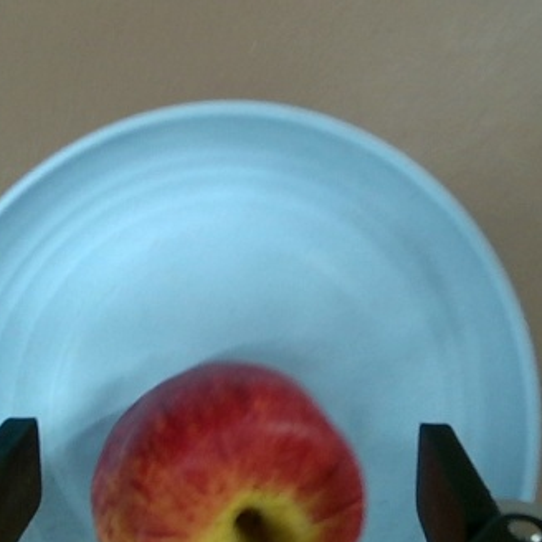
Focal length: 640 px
how far do the fingers have to go forward to get to the blue plate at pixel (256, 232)
Tell me briefly.
About 6 cm along the axis.
What left/right and up/down correction puts the blue plate dead ahead of the jaws? Tell me briefly.
1 cm to the right and 5 cm up.
Estimate the camera's range to the apple. Tell me briefly.
Approximately 15 cm.
